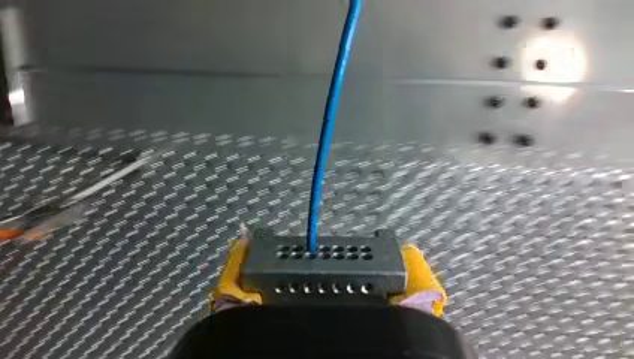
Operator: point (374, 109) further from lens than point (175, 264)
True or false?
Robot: false
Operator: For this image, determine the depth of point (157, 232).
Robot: about 17.3 inches
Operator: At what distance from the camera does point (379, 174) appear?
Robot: about 15.7 inches
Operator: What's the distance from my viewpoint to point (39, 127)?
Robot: about 16.4 inches
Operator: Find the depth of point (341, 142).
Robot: about 15.5 inches
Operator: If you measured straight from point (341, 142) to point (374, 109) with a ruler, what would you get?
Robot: about 1.6 inches
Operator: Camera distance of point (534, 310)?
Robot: about 16.8 inches
